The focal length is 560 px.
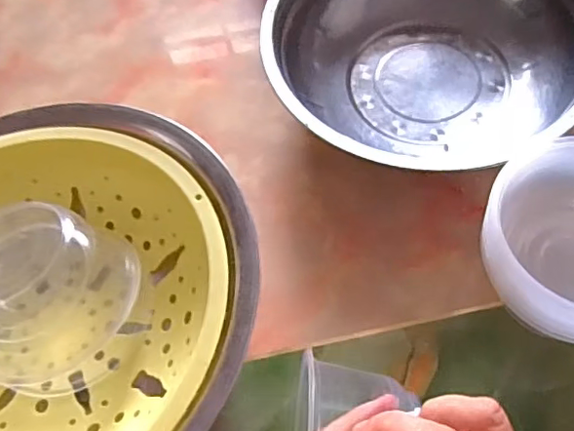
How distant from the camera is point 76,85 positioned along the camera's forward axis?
532mm

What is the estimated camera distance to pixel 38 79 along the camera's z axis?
0.54 metres

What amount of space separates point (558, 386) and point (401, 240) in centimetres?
14.4

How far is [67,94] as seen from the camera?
1.726ft

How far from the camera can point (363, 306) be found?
1.304ft

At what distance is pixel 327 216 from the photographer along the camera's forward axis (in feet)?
1.43

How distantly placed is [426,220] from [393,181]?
0.138 ft

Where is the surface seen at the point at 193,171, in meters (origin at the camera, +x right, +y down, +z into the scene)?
(-0.061, -0.031, 0.394)

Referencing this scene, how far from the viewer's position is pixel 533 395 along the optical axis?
355 millimetres

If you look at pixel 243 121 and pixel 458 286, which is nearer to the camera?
pixel 458 286

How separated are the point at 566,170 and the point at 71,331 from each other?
34.4 centimetres

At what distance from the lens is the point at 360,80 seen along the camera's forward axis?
48.3cm

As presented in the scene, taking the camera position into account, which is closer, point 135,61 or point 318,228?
point 318,228

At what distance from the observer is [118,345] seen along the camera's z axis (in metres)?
0.41

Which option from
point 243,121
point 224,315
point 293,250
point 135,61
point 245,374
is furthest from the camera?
point 135,61

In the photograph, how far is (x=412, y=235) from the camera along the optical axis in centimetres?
41.5

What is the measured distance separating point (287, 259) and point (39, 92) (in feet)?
0.94

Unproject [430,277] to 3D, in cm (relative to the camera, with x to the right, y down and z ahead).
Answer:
(10.4, 4.4, 39.7)

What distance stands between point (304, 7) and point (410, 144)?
14.5cm

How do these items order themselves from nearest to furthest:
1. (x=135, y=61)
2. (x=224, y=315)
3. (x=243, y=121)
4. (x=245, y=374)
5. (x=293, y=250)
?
1. (x=224, y=315)
2. (x=245, y=374)
3. (x=293, y=250)
4. (x=243, y=121)
5. (x=135, y=61)

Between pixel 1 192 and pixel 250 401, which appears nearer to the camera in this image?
pixel 250 401

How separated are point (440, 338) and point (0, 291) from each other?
0.28 meters

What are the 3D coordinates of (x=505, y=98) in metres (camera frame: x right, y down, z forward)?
(0.182, -0.097, 0.444)
